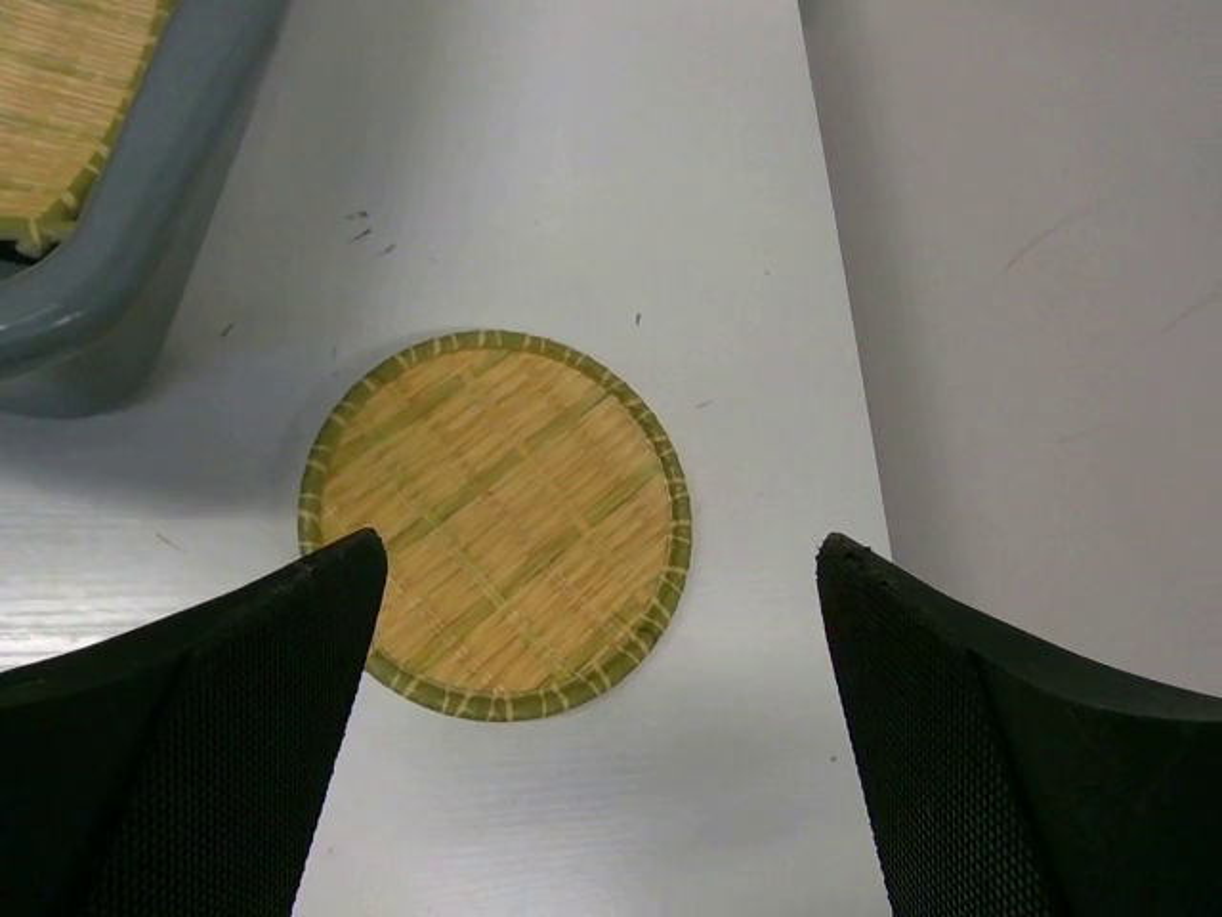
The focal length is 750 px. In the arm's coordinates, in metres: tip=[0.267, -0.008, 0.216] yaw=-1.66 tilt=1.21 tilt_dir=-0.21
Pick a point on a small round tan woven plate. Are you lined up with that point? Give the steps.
Small round tan woven plate: at (516, 476)
Spot straight below the gripper: (473, 629)
Error right in the picture ≈ 0.015 m
Error up in the picture ≈ 0.071 m
Picture right, in the arm's axes = (cos(yaw), sin(yaw)) = (cos(-1.66), sin(-1.66)) = (-0.089, -0.996)
Picture up, in the arm's axes = (-sin(yaw), cos(yaw)) = (0.996, -0.089)
Move = error right · picture right + error up · picture up = 0.015 · (-0.089, -0.996) + 0.071 · (0.996, -0.089) = (0.069, -0.021) m
Goal = tip + move = (0.267, -0.008) + (0.069, -0.021) = (0.336, -0.029) m
Length of the move = √(0.069² + (-0.021)²) = 0.072 m
Lined up (within 0.02 m)? 0.072 ≥ 0.02, so no
